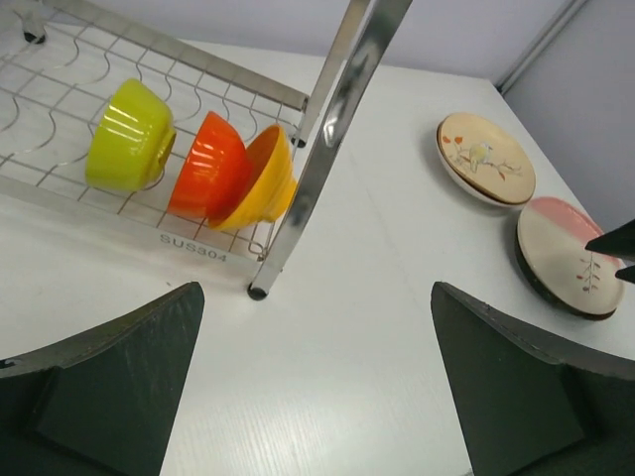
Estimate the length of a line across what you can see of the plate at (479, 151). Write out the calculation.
Real size: about 20.0 cm
Opposite edges: (443, 122), (532, 193)
Size in the image = sqrt((532 - 443)^2 + (193 - 122)^2) = 114 px
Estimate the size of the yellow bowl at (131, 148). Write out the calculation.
Real size: about 9.5 cm
Opposite edges: (111, 188), (154, 94)
Size in the image = sqrt((154 - 111)^2 + (188 - 94)^2) = 103 px
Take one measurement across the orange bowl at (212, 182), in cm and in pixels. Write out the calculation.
Real size: about 9.2 cm
Opposite edges: (198, 217), (234, 129)
Size in the image = sqrt((234 - 198)^2 + (217 - 129)^2) = 95 px
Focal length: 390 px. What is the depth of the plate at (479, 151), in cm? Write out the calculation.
Distance = focal length * real size / size in the image = 390 * 20.0 / 114 = 68.4 cm
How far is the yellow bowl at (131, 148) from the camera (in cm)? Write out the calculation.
Distance = focal length * real size / size in the image = 390 * 9.5 / 103 = 36.0 cm
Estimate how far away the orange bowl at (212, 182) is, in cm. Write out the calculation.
Distance = focal length * real size / size in the image = 390 * 9.2 / 95 = 37.8 cm
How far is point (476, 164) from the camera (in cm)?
68.3
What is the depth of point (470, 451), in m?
0.112
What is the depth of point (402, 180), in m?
0.621
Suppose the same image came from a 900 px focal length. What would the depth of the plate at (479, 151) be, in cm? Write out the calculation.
Distance = focal length * real size / size in the image = 900 * 20.0 / 114 = 157.9 cm
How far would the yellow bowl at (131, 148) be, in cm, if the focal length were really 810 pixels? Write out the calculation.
Distance = focal length * real size / size in the image = 810 * 9.5 / 103 = 74.7 cm
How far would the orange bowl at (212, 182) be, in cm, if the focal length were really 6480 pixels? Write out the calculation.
Distance = focal length * real size / size in the image = 6480 * 9.2 / 95 = 627.5 cm
